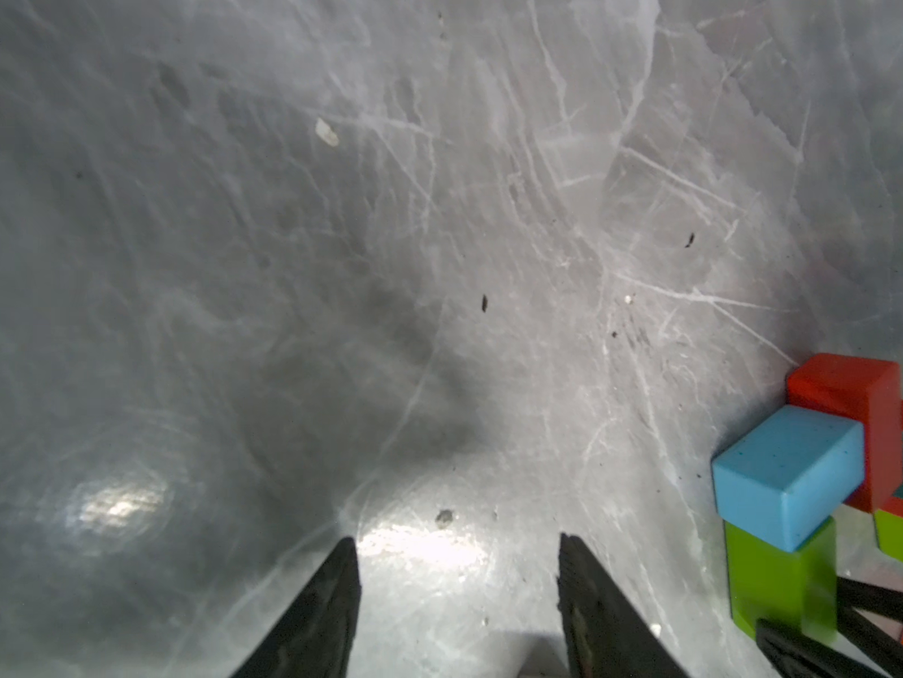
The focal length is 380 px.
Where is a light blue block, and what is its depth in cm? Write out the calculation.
Pixel: (791, 469)
Edges: (735, 525), (842, 417)
Size in pixels = √((842 - 735)² + (525 - 417)²) = 152 px
Real size ≈ 6.4 cm
Depth = focal length × real size / size in pixels = 380 × 6.4 / 152 = 16.0 cm
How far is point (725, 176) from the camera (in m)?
0.150
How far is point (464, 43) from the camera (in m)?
0.103
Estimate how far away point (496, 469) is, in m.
0.121
